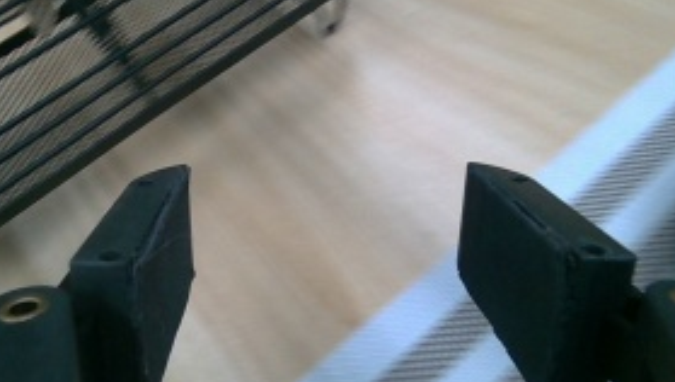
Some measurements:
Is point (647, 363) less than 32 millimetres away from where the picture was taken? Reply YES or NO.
NO.
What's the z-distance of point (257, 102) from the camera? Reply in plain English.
216 millimetres.
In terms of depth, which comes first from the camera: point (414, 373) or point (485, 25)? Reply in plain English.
Going with point (414, 373).
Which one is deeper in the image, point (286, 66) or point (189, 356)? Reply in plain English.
Farther: point (286, 66)
